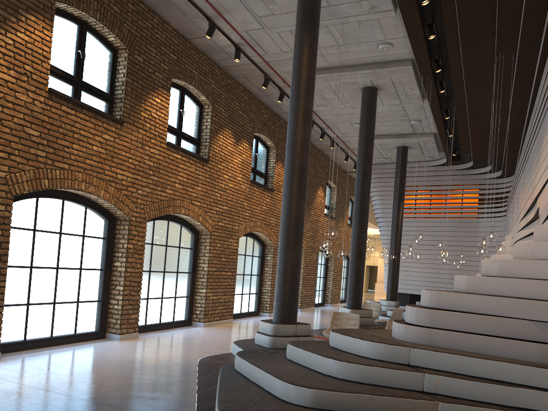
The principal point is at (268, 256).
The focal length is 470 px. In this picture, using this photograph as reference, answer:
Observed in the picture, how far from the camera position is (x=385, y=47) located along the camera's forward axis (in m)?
9.40

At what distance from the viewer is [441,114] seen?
12564 mm

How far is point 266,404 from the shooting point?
159 inches

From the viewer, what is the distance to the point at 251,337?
33.0 ft

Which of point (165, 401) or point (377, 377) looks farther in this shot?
point (165, 401)

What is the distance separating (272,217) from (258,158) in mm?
1790

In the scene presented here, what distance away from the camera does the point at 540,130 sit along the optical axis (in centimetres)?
691

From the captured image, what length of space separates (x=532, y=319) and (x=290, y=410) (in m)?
2.24

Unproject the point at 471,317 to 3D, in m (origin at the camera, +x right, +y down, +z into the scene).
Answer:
(1.89, 0.57, 4.38)

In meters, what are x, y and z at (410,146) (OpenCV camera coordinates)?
(4.85, -3.75, 16.14)

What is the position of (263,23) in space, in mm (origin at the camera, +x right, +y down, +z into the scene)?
(-94, -4427, 8975)

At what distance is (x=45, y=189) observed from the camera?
6.91 metres

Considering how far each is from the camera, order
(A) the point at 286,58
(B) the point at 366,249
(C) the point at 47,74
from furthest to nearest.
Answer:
1. (B) the point at 366,249
2. (A) the point at 286,58
3. (C) the point at 47,74

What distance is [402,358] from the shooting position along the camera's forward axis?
14.3 feet

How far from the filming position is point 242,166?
12.4m

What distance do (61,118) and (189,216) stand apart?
3749 millimetres

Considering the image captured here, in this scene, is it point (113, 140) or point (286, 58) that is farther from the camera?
point (286, 58)

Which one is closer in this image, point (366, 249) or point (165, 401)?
point (165, 401)

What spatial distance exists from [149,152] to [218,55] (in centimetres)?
315

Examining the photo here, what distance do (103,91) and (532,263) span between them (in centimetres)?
715

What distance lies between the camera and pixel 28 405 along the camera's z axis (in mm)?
4644

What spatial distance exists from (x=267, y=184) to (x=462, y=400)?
11.1 m

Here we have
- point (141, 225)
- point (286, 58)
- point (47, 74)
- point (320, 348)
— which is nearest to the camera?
point (320, 348)
